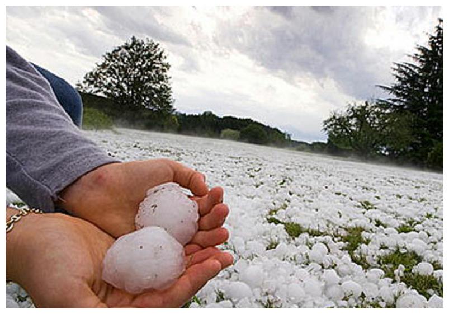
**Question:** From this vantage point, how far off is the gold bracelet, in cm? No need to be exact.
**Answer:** 59

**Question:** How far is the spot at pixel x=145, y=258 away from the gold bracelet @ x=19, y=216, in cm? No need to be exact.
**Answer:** 13

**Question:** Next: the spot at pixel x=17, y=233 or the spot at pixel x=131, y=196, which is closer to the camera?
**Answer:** spot at pixel x=17, y=233

